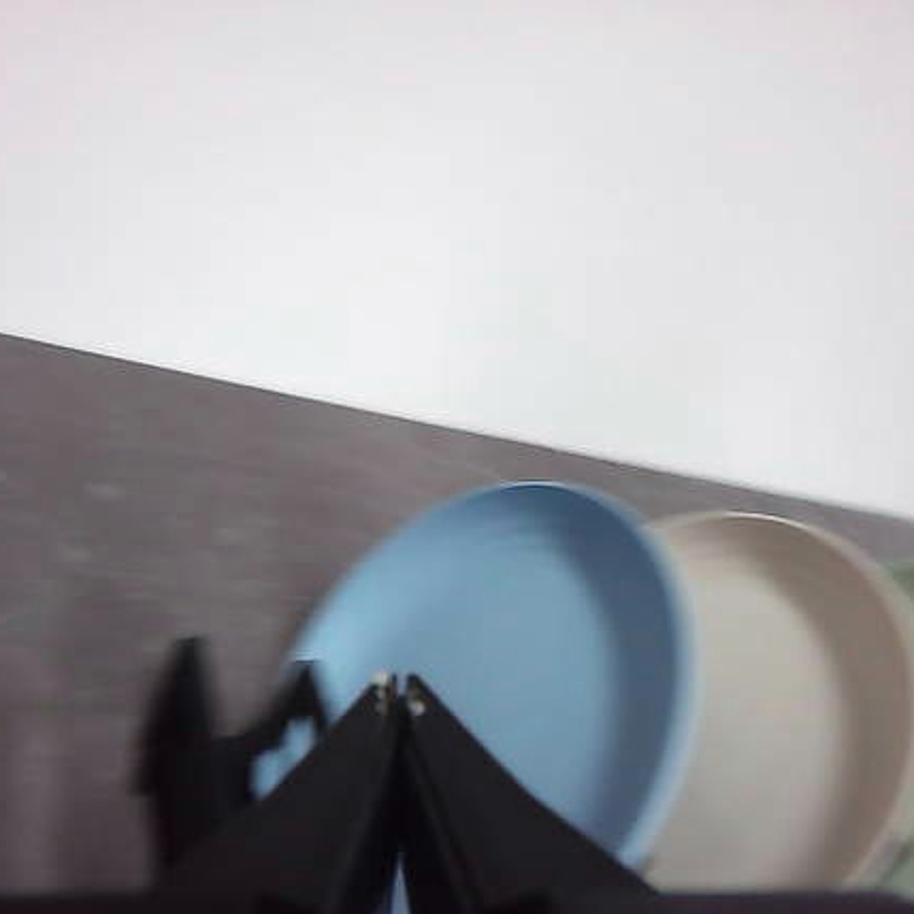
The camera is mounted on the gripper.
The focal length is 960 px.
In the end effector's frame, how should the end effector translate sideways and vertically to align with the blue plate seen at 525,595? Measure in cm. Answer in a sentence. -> The sideways and vertical offset from the gripper's axis to the blue plate seen at 525,595 is 5.4 centimetres to the right and 10.5 centimetres down.
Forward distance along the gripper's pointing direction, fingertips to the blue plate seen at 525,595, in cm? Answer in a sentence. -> The forward offset of the blue plate seen at 525,595 from the gripper's fingertips along the gripper's pointing direction is 25.7 centimetres.
